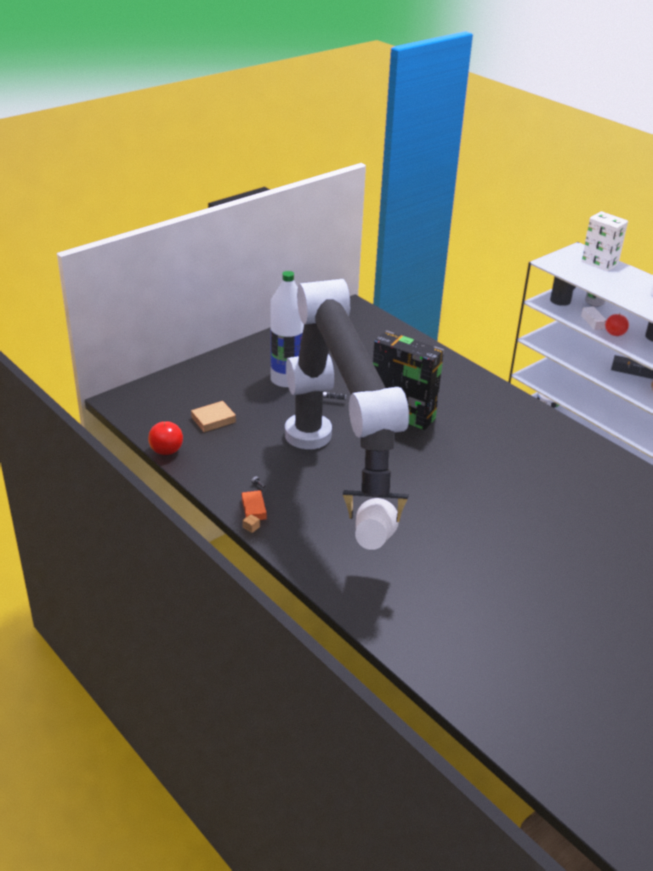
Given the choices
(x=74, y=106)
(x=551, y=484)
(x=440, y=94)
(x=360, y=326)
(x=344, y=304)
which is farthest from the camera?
(x=74, y=106)

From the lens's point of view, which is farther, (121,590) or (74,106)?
(74,106)

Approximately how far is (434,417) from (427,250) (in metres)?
1.339

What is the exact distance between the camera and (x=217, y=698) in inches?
76.72

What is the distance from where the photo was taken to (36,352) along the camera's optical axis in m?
4.030

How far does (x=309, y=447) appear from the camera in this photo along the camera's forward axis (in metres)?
2.408

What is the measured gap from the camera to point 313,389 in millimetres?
2328

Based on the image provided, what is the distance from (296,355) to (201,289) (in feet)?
1.034

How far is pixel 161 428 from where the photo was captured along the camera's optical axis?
234.1 cm

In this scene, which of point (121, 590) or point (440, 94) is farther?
point (440, 94)

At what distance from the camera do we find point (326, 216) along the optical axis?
9.244ft

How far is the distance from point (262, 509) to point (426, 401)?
0.521m

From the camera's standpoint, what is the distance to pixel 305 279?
2.882 m

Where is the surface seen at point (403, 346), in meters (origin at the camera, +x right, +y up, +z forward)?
(0.187, 0.216, 2.419)

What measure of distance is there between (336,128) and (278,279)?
3758 mm

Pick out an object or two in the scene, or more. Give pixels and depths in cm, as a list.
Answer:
- box (213, 416): 247.5 cm
- block (251, 523): 215.7 cm

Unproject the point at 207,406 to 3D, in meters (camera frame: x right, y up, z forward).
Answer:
(-0.301, 0.074, 2.509)

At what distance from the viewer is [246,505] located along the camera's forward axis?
2.209 metres
